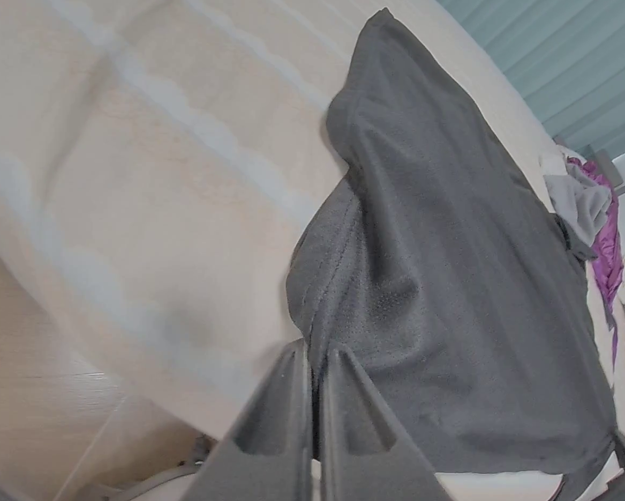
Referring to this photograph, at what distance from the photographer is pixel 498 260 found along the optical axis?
0.700 feet

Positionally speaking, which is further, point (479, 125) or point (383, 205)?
point (479, 125)

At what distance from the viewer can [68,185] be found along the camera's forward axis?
0.080m

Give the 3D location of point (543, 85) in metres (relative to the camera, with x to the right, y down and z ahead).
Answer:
(1.329, -0.886, 1.104)

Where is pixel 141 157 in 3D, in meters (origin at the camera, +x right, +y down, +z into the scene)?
(-0.068, -0.034, 0.095)

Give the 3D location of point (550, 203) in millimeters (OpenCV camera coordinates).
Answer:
(459, -74, 425)

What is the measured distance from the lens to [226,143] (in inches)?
4.56

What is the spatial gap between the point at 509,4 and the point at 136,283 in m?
1.807

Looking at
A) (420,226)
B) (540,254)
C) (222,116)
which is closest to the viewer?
(222,116)

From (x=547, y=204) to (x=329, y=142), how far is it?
497mm

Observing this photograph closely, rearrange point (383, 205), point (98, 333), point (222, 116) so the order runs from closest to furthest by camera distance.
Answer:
point (98, 333) → point (222, 116) → point (383, 205)

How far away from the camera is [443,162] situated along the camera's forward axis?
199mm

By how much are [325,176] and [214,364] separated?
0.328ft

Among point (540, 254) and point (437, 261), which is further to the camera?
point (540, 254)

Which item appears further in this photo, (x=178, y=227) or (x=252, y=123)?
(x=252, y=123)

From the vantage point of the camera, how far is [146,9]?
0.355ft

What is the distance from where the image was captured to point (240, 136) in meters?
0.121

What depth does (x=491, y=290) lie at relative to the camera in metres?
0.193

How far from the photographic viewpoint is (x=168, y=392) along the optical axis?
0.288 feet

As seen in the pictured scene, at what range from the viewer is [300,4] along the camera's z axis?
192 mm

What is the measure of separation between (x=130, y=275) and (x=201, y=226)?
0.104ft

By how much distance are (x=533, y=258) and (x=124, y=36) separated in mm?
378

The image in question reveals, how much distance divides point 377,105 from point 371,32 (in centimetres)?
12.7
